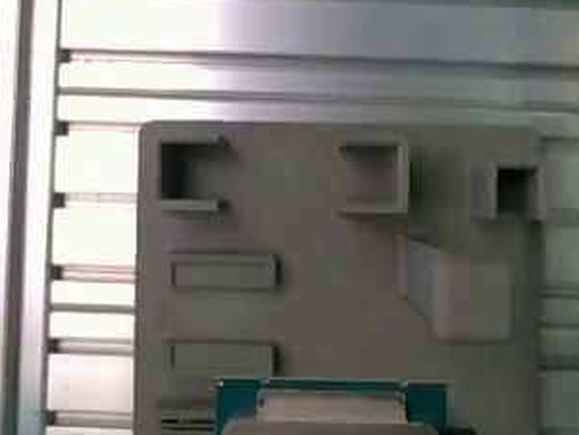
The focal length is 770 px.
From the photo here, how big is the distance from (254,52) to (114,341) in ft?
0.58

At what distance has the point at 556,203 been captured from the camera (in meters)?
0.42

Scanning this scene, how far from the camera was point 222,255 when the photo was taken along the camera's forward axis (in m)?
0.41

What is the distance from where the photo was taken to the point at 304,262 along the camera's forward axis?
1.357ft

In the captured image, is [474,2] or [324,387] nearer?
[324,387]

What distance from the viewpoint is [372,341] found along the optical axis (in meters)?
0.42

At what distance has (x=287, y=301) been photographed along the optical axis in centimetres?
41.4

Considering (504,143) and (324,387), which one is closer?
(324,387)

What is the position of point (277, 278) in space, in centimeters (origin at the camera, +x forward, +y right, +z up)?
(41.3, -0.6, -3.2)

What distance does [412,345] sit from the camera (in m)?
0.42

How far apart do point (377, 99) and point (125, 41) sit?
5.62 inches

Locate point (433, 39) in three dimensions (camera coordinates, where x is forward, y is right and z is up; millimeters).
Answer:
(417, 80, 98)

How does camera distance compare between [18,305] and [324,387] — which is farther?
[18,305]

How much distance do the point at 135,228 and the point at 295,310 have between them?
97 mm

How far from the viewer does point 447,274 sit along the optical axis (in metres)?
0.28

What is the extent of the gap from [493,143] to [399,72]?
0.06 m

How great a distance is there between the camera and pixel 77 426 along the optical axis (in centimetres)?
42.6

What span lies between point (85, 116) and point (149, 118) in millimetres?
35

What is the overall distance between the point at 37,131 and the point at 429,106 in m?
0.22

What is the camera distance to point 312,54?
0.42 meters

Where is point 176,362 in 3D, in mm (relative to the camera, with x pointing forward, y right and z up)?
(407, -60, -76)
